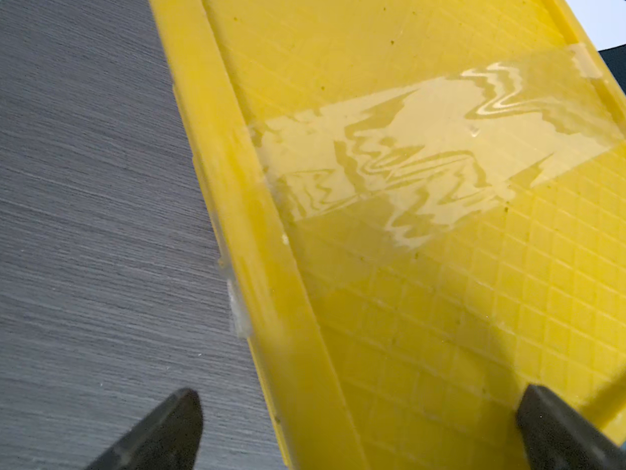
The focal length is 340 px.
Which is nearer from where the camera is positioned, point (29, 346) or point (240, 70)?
point (240, 70)

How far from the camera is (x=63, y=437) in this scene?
257 mm

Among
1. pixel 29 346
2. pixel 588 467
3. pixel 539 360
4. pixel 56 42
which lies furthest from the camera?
pixel 56 42

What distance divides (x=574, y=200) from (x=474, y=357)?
0.073 meters

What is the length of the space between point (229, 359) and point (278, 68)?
0.772 feet

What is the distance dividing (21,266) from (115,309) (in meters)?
0.073

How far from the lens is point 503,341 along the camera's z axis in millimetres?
95

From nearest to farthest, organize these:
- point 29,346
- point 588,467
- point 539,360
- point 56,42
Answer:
point 588,467 < point 539,360 < point 29,346 < point 56,42

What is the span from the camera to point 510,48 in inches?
5.27

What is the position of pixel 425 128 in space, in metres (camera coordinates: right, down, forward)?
(0.040, -0.035, 0.113)

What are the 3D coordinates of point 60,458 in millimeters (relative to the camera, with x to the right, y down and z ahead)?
(-165, 138, 254)

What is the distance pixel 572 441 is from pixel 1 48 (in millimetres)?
470

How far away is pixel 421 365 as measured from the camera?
0.292 ft

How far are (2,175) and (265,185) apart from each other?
0.316 metres

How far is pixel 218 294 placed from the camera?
300 millimetres

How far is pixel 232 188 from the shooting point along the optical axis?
8.7 centimetres

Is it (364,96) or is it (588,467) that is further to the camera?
(364,96)

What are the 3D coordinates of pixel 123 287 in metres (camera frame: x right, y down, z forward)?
(-0.148, 0.038, 0.290)

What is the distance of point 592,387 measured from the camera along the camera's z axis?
9.6 centimetres

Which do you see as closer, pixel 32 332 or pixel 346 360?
pixel 346 360

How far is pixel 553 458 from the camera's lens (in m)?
0.077

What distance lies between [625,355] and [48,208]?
0.373m

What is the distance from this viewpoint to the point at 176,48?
9.6cm
